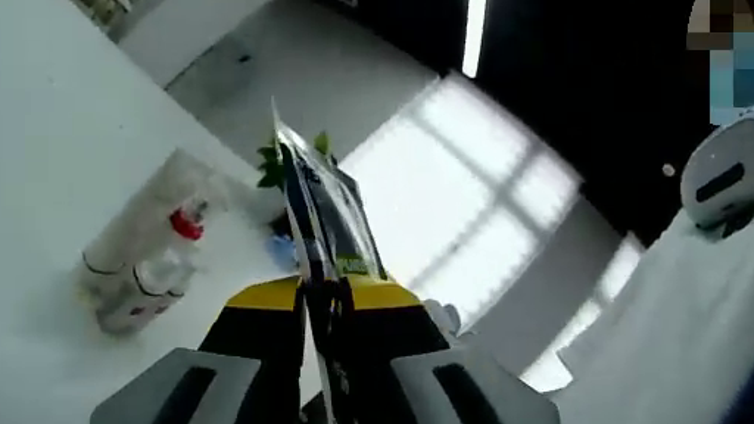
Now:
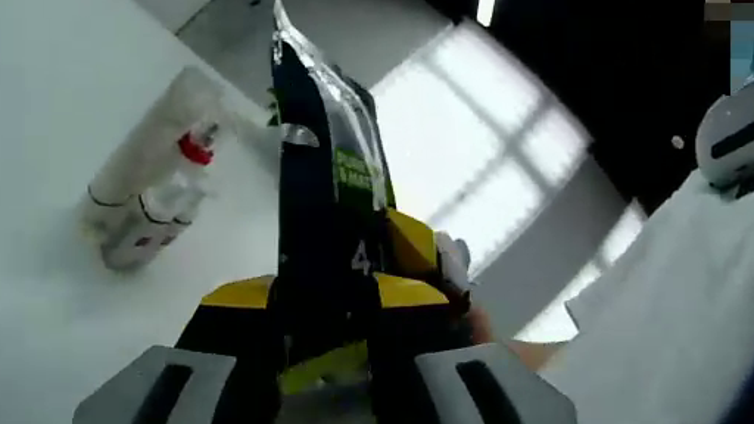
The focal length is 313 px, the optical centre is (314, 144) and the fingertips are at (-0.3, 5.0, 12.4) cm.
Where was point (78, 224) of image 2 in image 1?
[73, 288]
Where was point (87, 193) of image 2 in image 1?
[82, 260]
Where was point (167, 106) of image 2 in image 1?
[159, 184]
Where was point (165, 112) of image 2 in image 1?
[158, 189]
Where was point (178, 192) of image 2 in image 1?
[171, 268]
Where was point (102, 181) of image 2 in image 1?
[96, 250]
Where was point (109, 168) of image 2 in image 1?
[103, 239]
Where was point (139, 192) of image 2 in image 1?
[133, 264]
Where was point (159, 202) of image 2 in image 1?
[153, 276]
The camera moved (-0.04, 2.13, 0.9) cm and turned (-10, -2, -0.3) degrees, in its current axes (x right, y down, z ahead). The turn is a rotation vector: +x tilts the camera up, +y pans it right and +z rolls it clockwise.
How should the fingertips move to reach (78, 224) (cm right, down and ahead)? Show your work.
Same point in image 1: (73, 288)
Lens distortion: too large to triangulate
Depth by eye ≈ 22.3 cm
Right of the camera ≈ -22.1 cm
Down from the camera ≈ 7.5 cm
From the fingertips = (right, down, depth) - fingertips = (-22.1, 7.5, 22.3) - (-0.3, 5.0, 12.4) = (-21.8, 2.5, 9.9) cm
Between the fingers? no
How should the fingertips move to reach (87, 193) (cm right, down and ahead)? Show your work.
Same point in image 1: (82, 260)
Lens distortion: too large to triangulate
Depth by eye ≈ 22.9 cm
Right of the camera ≈ -20.9 cm
Down from the camera ≈ 4.5 cm
From the fingertips = (right, down, depth) - fingertips = (-20.9, 4.5, 22.9) - (-0.3, 5.0, 12.4) = (-20.6, -0.5, 10.5) cm
Between the fingers? no
